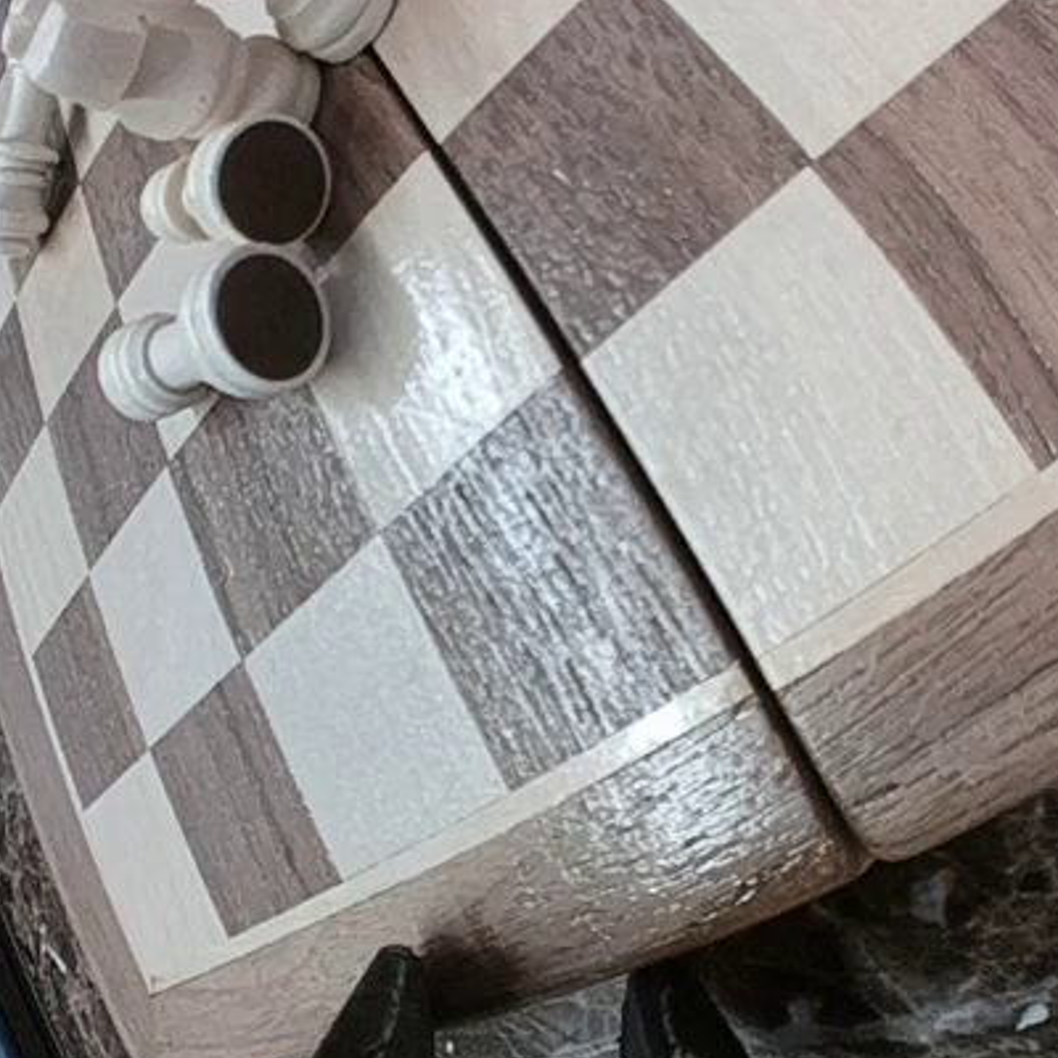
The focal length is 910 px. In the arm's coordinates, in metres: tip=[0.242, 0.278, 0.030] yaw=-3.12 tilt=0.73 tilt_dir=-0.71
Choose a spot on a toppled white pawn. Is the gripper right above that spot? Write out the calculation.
Toppled white pawn: at (244, 337)
Where the gripper would land: (526, 986)
Error right in the image: about -0.024 m
Error up in the image: about 0.073 m
Image right, in the arm's axes = (cos(yaw), sin(yaw)) = (cos(-3.12), sin(-3.12)) = (-1.000, -0.022)
Image up, in the arm's axes = (-sin(yaw), cos(yaw)) = (0.022, -1.000)
Move = error right * image right + error up * image up = -0.024 * (-1.000, -0.022) + 0.073 * (0.022, -1.000) = (0.026, -0.072) m
Target = tip + move = (0.242, 0.278) + (0.026, -0.072) = (0.268, 0.206) m
Length of the move = sqrt(0.026^2 + (-0.072)^2) = 0.077 m
Lined up (within 0.02 m)? 0.077 >= 0.02, so no
